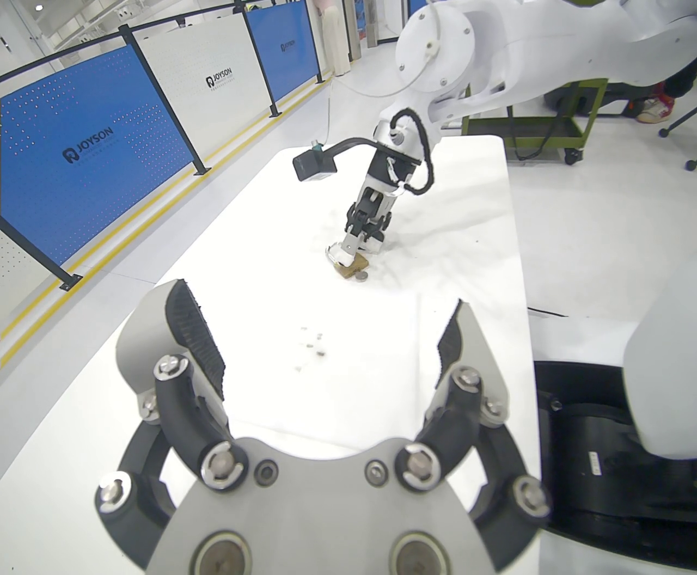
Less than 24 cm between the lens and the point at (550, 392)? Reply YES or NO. NO
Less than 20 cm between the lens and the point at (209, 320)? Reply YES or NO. NO
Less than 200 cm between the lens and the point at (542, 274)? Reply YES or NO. YES
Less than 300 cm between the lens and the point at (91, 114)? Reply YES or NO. YES
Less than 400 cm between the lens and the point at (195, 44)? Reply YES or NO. YES
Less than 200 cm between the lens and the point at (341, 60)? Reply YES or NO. NO
